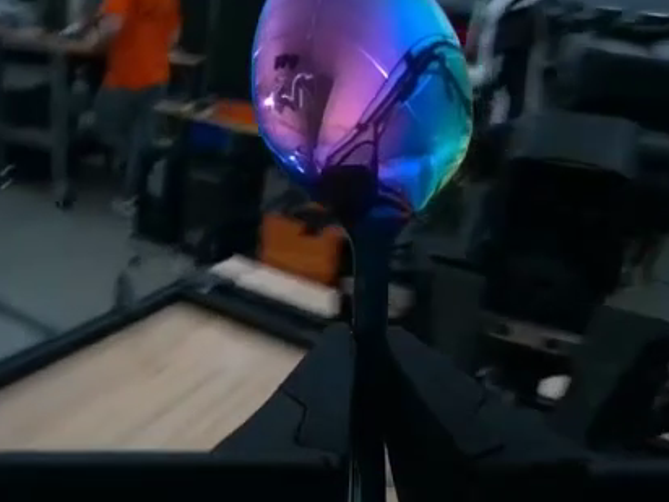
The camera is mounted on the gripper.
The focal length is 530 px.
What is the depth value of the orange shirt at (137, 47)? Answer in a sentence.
The orange shirt at (137, 47) sits 3.11 metres from the camera.
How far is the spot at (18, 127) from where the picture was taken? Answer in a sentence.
From the viewpoint of this photo, the spot at (18, 127) is 3.47 metres away.
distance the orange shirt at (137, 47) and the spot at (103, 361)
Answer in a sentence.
The distance of the orange shirt at (137, 47) from the spot at (103, 361) is about 3.04 metres.
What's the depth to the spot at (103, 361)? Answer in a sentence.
Along the camera's viewing axis, the spot at (103, 361) is 0.54 metres out.
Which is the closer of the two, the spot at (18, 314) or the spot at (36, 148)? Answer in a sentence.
Looking at the spot at (18, 314) and the spot at (36, 148), the camera sits closer to the spot at (18, 314).
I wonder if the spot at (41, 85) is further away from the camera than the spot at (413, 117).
yep
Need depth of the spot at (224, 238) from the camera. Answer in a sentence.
The spot at (224, 238) appears at a camera distance of 2.95 metres.
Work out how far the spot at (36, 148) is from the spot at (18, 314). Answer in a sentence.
The real-world distance between the spot at (36, 148) and the spot at (18, 314) is approximately 1.88 metres.
